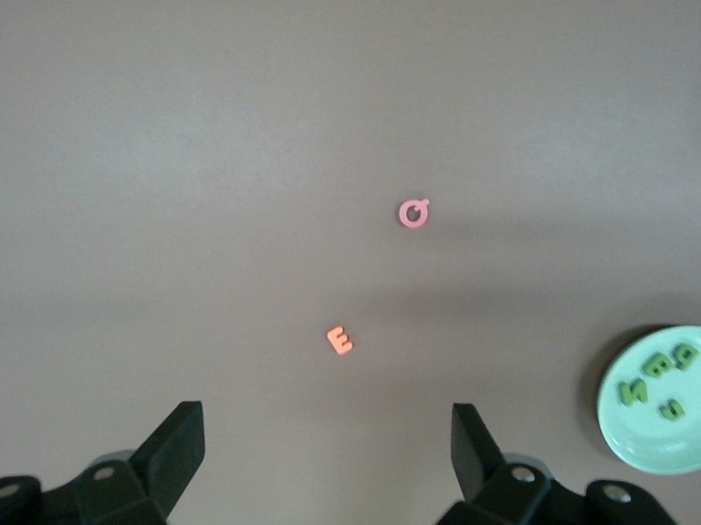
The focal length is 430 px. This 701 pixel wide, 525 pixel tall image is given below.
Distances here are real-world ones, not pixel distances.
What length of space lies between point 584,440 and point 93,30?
775mm

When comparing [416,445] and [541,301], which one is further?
[416,445]

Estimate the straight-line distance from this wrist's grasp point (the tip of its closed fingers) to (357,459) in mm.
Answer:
443

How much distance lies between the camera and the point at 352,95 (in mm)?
476

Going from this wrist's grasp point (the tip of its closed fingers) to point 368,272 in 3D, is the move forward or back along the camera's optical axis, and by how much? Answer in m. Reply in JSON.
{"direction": "forward", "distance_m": 0.350}

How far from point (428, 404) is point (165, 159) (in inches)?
17.28

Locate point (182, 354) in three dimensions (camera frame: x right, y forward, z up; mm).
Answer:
(-215, 530, -110)

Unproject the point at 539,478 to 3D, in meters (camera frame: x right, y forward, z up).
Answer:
(0.045, 0.103, -0.052)

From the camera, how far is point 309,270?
0.51m

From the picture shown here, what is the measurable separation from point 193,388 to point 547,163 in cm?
51.4

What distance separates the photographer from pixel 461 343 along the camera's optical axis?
534mm

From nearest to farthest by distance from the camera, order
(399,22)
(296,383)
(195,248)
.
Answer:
(399,22), (195,248), (296,383)

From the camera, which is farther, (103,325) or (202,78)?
(103,325)

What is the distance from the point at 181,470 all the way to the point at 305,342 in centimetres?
39.8

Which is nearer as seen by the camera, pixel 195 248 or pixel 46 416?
pixel 195 248

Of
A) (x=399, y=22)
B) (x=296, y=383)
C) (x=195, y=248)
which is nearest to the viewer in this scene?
(x=399, y=22)

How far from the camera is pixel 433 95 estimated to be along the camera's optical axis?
47.8 cm

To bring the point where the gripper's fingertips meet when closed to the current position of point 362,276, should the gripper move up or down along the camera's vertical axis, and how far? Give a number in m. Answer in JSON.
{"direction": "up", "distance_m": 0.051}

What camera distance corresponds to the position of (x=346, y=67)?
471 mm

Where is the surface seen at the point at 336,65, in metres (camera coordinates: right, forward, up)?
(-0.019, 0.470, 0.225)

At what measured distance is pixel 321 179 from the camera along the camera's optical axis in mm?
493

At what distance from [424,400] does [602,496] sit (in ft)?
1.54

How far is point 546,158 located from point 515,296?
0.17 metres

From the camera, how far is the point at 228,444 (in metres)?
0.55

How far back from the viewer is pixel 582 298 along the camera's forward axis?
0.53 metres

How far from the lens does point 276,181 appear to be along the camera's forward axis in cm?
49.2

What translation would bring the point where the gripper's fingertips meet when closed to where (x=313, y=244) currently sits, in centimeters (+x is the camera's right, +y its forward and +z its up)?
(-3.8, 34.3, 8.9)
